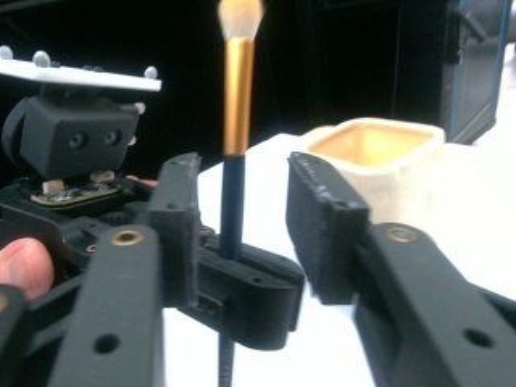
To make the cream square cup's bounding box enclose the gold ferrule as well, do you extend it on the left or right side? left
After turning the image 90 degrees clockwise, is the gold ferrule above or below the cream square cup? above
If a depth map placed the cream square cup at the distance where the gold ferrule really is, would the mapped distance for the cream square cup be too high or too low? too low
